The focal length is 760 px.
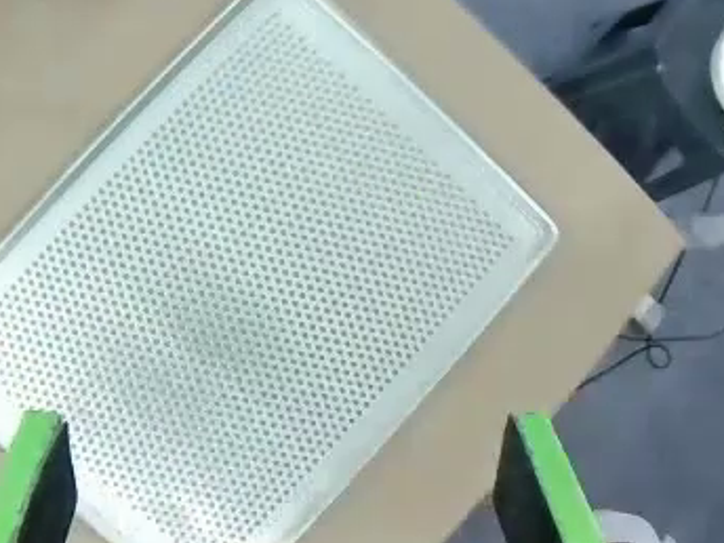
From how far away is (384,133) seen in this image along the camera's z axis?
570 millimetres

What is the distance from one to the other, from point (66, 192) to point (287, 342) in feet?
0.64

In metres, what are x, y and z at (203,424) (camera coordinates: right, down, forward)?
(-0.115, 0.113, 0.544)

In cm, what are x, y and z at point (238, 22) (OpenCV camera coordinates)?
(-9.1, -18.7, 54.6)

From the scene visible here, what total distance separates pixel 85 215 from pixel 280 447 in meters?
0.22

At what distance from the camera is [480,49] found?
0.58 meters

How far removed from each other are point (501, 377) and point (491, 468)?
7.3 centimetres

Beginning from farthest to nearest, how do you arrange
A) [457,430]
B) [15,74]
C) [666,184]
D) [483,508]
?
[483,508] → [666,184] → [457,430] → [15,74]

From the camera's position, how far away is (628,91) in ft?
4.00

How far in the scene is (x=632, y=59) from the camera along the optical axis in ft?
3.92

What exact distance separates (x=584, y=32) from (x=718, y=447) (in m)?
1.00

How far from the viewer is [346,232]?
0.56 metres

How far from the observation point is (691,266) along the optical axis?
160.3 cm

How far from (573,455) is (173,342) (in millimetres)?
1219

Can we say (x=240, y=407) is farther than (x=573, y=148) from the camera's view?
No

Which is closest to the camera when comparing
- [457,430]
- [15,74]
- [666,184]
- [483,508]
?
[15,74]

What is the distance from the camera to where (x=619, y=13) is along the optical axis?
159.8 centimetres

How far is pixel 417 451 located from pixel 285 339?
0.444 feet

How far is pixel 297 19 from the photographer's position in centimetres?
55.5

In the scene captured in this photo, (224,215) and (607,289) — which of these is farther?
(607,289)

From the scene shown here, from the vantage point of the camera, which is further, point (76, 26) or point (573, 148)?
point (573, 148)

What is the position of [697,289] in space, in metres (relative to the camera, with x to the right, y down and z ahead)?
(0.758, 0.049, 1.607)

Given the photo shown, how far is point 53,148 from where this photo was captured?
52.3cm
